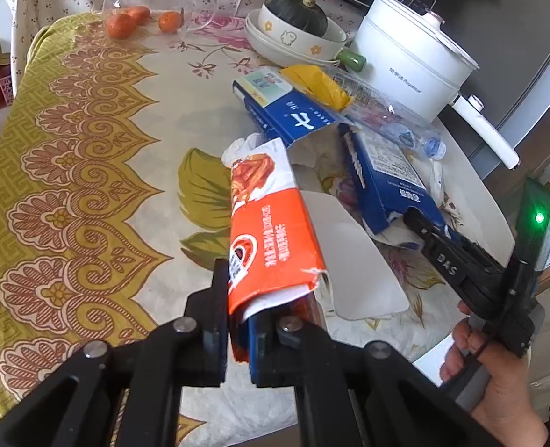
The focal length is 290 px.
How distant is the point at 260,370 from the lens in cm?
7.1

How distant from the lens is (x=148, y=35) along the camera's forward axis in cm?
33.4

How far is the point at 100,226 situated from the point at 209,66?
0.878 ft

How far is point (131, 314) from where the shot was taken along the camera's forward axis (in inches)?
6.54

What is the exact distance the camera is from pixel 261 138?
0.809ft

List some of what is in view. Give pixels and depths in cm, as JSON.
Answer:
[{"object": "round table", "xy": [71, 163], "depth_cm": 19.7}]

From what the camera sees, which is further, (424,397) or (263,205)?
(263,205)

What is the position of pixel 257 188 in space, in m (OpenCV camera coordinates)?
(-0.008, -0.016, 0.126)

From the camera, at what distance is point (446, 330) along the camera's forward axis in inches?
10.23

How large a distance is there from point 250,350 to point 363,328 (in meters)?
0.181

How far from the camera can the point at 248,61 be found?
377 mm

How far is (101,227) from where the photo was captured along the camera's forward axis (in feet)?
0.607

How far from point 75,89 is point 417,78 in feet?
1.574

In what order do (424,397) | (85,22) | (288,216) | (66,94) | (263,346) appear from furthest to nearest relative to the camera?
1. (85,22)
2. (66,94)
3. (288,216)
4. (263,346)
5. (424,397)

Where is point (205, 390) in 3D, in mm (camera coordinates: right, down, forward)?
(-41, 110, 161)

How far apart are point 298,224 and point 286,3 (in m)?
0.393

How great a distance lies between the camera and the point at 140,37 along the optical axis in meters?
0.325

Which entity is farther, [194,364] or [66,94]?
[66,94]
